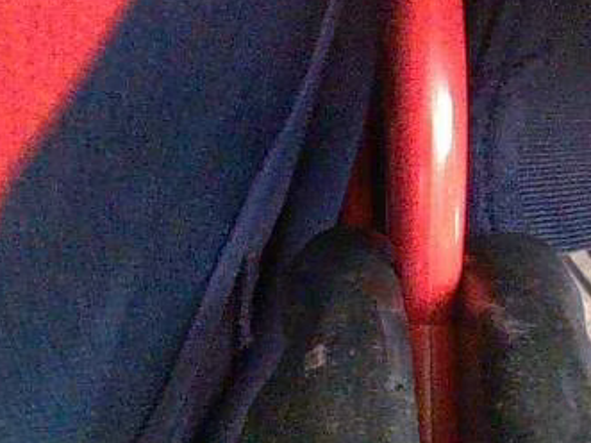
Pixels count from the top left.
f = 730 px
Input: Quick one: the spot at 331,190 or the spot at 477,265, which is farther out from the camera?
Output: The spot at 331,190.
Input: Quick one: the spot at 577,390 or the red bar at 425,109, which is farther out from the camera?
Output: The red bar at 425,109.
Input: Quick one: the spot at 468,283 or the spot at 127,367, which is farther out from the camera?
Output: The spot at 127,367.
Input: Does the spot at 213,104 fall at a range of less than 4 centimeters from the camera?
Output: No.
